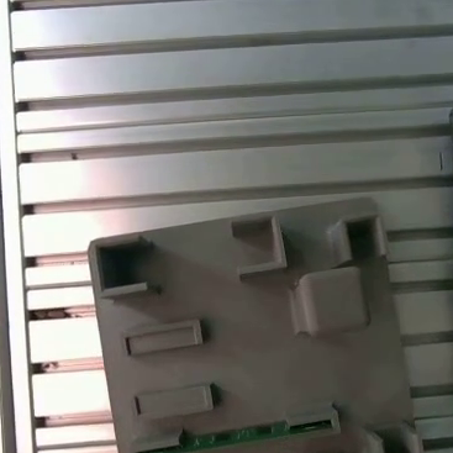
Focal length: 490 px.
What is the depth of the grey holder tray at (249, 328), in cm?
36.0
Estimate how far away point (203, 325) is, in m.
0.358
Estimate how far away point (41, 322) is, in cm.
36.3
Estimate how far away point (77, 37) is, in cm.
37.2
